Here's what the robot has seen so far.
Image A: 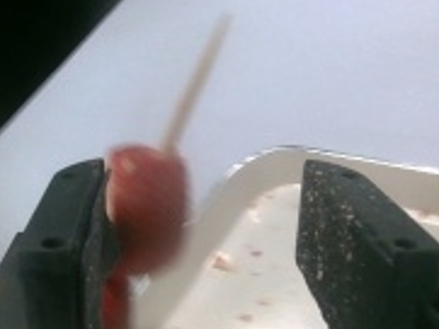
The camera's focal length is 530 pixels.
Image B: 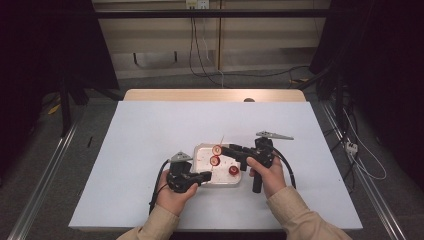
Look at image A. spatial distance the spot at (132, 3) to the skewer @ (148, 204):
44.6 centimeters.
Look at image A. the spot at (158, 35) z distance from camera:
44.4 centimeters.
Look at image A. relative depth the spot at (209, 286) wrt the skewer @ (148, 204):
9.7 centimeters.
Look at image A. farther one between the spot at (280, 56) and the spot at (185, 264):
The spot at (280, 56).
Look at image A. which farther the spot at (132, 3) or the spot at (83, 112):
The spot at (132, 3).
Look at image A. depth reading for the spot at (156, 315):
22.5 centimeters.
